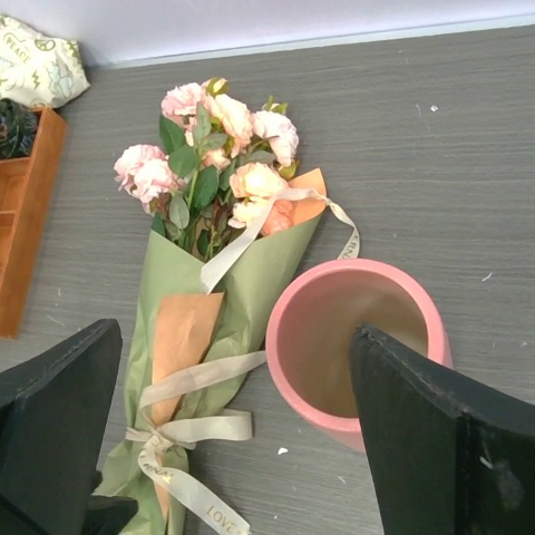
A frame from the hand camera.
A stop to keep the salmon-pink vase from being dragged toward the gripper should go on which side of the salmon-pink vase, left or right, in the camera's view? left
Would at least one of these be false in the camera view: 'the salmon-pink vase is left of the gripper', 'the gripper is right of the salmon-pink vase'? yes
